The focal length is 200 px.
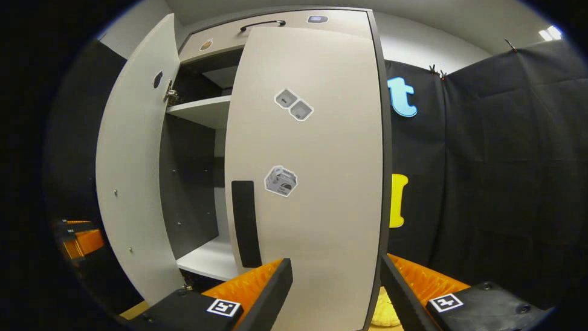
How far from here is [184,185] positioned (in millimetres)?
500

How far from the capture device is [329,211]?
31.3 cm

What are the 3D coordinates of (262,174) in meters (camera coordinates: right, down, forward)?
(-0.054, 0.018, 0.329)

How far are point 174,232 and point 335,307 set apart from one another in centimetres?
44.6

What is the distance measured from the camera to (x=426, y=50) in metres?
1.527

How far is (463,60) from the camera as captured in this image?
1509mm

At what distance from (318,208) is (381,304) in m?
0.513

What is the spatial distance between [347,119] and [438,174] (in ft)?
3.005

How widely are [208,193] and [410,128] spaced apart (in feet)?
3.358

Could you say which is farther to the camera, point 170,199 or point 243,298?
point 170,199

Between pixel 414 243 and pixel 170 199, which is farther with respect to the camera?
pixel 414 243

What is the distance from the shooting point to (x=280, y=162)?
32.6 cm

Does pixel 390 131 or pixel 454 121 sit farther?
pixel 454 121

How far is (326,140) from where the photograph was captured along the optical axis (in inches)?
12.51

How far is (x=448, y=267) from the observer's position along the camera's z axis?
2.244 feet

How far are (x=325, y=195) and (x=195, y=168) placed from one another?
1.449ft

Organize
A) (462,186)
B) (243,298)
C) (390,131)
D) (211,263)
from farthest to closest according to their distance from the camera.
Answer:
1. (462,186)
2. (211,263)
3. (390,131)
4. (243,298)

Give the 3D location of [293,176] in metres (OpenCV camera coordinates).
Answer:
(-0.001, 0.020, 0.322)

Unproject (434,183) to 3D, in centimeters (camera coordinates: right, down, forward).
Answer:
(77.6, 10.9, 86.9)

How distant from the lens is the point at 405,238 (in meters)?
0.870

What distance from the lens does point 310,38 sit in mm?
337

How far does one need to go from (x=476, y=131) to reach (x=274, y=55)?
100.1 cm

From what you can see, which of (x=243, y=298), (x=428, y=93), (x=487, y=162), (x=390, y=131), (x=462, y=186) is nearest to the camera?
(x=243, y=298)
